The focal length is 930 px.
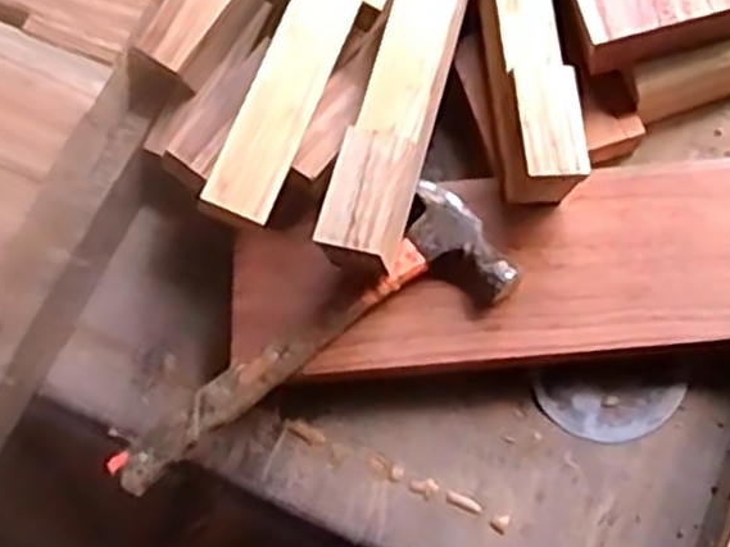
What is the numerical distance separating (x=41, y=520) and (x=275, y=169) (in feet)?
2.883

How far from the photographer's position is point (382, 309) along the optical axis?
2.166 ft

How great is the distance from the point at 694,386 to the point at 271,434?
0.311 metres

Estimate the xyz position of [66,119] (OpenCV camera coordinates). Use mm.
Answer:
(-211, -111, 705)

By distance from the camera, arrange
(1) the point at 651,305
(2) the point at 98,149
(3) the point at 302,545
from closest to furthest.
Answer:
(1) the point at 651,305 → (2) the point at 98,149 → (3) the point at 302,545

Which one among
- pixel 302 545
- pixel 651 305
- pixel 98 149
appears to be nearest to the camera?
pixel 651 305

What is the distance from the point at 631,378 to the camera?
0.655 meters

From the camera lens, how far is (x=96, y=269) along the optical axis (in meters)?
0.749

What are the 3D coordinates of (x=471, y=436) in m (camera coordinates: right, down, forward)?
(0.078, 0.118, 0.675)

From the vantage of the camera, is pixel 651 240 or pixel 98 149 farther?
pixel 98 149

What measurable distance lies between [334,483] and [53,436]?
0.749 meters

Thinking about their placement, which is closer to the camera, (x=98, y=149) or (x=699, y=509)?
(x=699, y=509)

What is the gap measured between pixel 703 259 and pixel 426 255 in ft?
0.641

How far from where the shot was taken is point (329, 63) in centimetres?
63.3

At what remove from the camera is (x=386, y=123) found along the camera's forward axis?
62.1 cm

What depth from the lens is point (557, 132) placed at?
0.613m

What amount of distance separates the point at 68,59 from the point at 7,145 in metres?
0.076

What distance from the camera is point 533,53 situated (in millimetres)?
632

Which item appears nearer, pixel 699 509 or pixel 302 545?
pixel 699 509

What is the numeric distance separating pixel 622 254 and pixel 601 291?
3.2 centimetres

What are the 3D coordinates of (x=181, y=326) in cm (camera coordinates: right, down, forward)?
(-13.8, 4.0, 74.6)

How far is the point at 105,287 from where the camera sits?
75.2 cm

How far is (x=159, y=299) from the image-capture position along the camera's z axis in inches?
29.58
